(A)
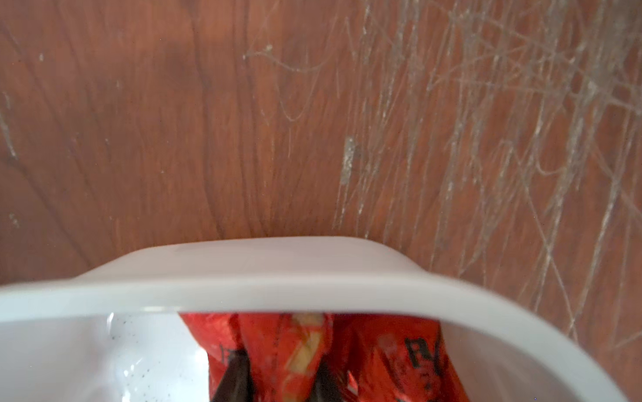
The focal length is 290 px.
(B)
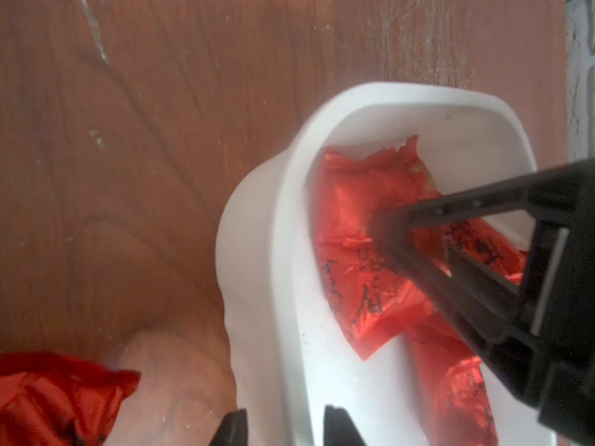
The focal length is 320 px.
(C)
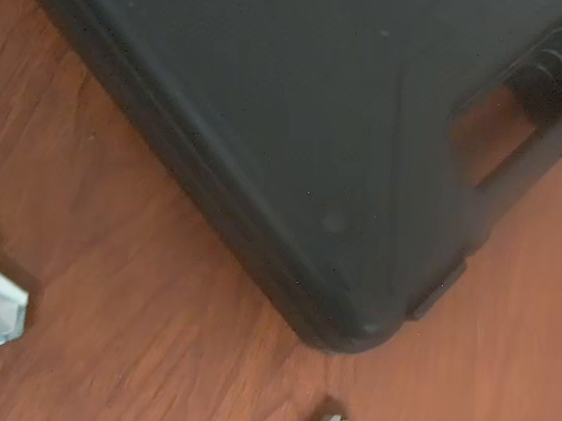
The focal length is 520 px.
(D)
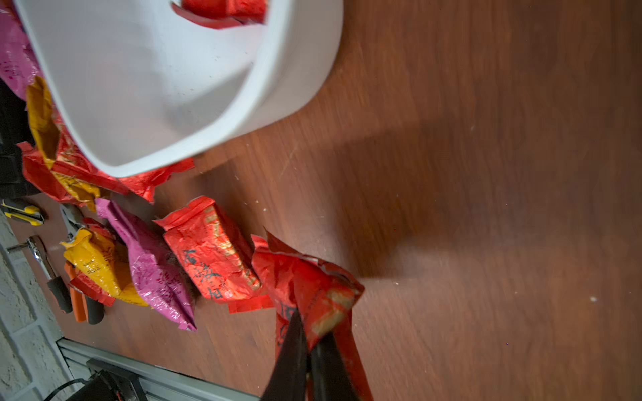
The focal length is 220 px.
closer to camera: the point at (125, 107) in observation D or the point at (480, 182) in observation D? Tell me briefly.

Should be the point at (480, 182) in observation D.

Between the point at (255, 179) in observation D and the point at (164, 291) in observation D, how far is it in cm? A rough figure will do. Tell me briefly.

It comes to 12 cm.

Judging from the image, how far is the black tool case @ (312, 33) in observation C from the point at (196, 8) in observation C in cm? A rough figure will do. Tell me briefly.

Best guess: 3 cm.

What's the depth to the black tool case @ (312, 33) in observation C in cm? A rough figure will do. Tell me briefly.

Approximately 17 cm.

